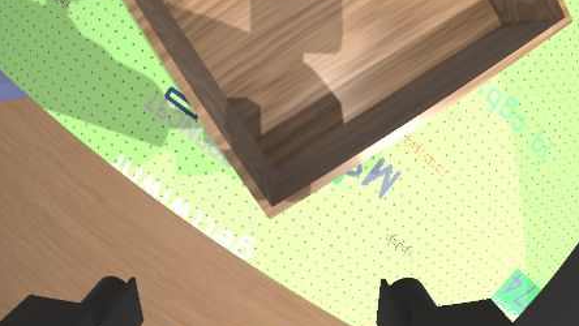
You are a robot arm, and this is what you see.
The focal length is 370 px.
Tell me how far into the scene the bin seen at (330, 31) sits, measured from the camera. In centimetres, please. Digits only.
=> 25.1
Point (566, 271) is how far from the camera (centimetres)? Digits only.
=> 44.6
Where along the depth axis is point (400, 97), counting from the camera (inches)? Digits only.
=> 9.8
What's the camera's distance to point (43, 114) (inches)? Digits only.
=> 38.0
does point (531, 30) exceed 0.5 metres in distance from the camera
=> nope
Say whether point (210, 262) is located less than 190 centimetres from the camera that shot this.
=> yep
